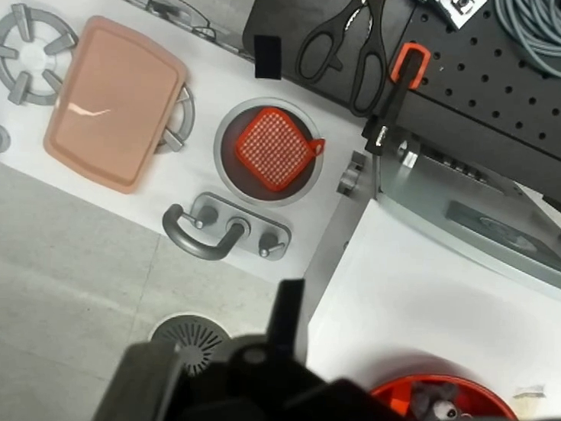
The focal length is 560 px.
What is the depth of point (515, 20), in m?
0.505
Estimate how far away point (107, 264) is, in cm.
143.4
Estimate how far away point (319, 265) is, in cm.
69.3
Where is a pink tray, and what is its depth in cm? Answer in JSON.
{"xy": [117, 105], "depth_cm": 80.9}
